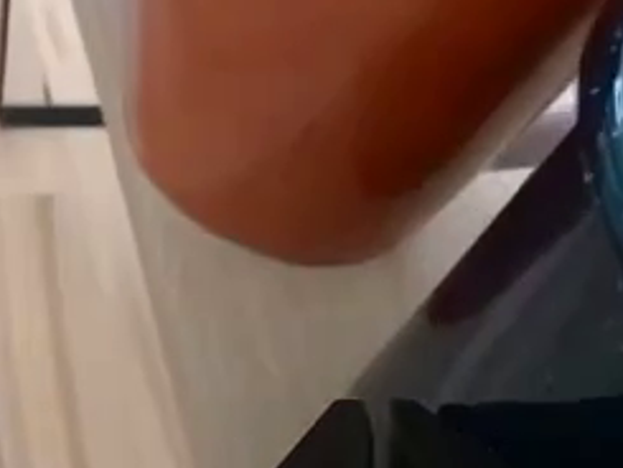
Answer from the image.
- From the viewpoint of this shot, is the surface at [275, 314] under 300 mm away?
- Yes
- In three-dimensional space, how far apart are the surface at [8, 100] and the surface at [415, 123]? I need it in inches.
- 10.6 in
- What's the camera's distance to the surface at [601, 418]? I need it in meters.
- 0.086 m
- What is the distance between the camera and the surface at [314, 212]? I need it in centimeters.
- 15.9 cm
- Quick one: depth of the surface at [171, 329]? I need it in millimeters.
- 158 mm
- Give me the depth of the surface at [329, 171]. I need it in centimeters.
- 14.9 cm
